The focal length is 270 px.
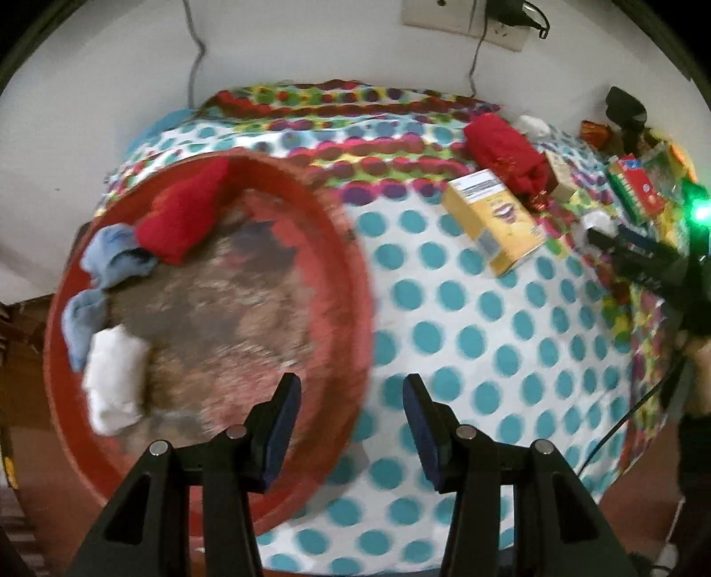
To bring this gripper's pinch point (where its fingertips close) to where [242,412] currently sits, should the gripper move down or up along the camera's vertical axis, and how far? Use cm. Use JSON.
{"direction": "down", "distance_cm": 3.9}

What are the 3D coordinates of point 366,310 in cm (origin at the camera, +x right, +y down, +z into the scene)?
(0.9, 0.2, 15.3)

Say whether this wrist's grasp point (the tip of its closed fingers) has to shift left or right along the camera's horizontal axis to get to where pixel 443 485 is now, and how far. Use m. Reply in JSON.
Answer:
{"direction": "right", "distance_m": 0.027}

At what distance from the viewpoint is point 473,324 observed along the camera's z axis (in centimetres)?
19.0

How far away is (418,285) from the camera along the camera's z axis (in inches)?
7.89

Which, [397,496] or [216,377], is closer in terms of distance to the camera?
[397,496]

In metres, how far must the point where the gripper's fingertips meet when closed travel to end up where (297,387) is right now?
0.030

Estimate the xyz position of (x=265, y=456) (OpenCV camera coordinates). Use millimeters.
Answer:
(-25, 44, 68)

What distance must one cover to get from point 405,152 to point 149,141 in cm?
33.7

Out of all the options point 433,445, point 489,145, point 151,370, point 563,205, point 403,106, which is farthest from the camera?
point 403,106

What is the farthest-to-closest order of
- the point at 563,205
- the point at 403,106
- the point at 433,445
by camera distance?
1. the point at 403,106
2. the point at 563,205
3. the point at 433,445

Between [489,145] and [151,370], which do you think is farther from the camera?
[489,145]

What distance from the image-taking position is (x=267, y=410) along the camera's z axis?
8.6 cm

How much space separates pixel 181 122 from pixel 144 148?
2.44 inches

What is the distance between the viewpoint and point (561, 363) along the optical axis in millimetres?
177

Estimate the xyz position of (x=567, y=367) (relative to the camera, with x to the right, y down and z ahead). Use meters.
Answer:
(0.187, 0.053, 0.175)

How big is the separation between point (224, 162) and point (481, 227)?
0.203m

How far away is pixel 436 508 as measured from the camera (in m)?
0.145

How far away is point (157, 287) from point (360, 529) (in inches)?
10.05

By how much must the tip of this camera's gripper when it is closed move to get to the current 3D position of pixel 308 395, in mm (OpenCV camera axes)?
(-28, 25, 43)

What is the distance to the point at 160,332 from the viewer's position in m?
0.187

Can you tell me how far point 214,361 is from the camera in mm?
181

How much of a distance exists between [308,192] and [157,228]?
126 millimetres

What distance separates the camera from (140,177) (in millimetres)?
223

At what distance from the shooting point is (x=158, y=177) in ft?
0.680

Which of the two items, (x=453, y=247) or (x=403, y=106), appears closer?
(x=453, y=247)

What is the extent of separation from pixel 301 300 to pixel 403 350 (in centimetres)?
8.1
